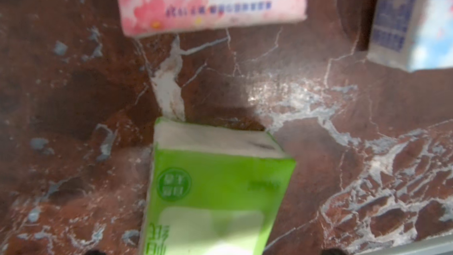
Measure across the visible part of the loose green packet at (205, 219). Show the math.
Real size: about 4.9 cm
Edges: (145, 211), (271, 229)
Apparent size = sqrt((271 - 145)^2 + (229 - 211)^2) = 127 px
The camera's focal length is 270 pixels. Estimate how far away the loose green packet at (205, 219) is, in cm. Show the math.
Distance from the camera = focal length * real size / apparent size = 270 * 4.9 / 127 = 10.4 cm
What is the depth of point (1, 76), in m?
0.094
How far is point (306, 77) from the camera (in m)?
0.116
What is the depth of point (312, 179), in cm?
14.0
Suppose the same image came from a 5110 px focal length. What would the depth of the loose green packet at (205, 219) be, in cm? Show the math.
Distance from the camera = focal length * real size / apparent size = 5110 * 4.9 / 127 = 197.2 cm
